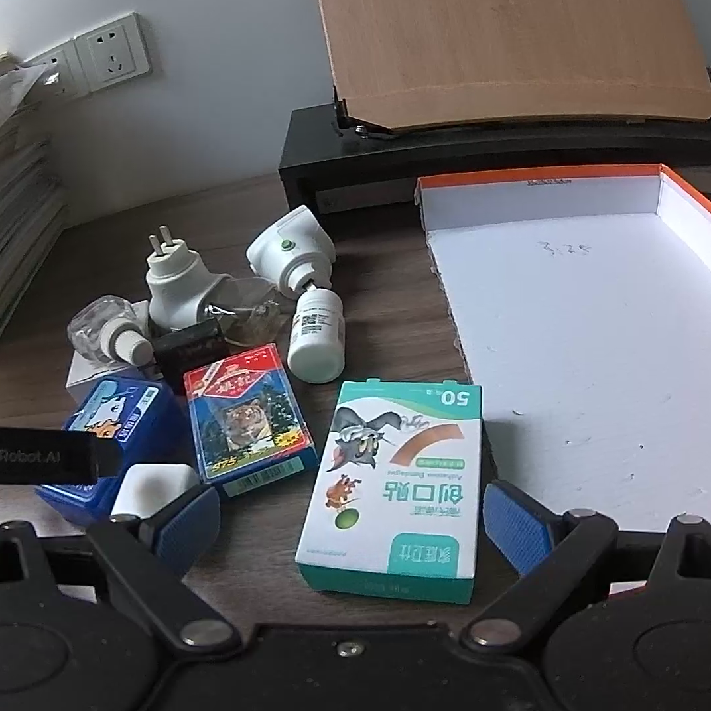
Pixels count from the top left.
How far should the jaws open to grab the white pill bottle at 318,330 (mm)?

32 millimeters.

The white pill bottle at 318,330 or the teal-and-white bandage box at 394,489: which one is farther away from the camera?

The white pill bottle.

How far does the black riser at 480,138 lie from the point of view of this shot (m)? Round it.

0.35 meters.

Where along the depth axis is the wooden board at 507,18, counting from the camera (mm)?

350 millimeters.

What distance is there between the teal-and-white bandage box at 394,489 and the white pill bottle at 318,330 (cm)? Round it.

11 centimeters.

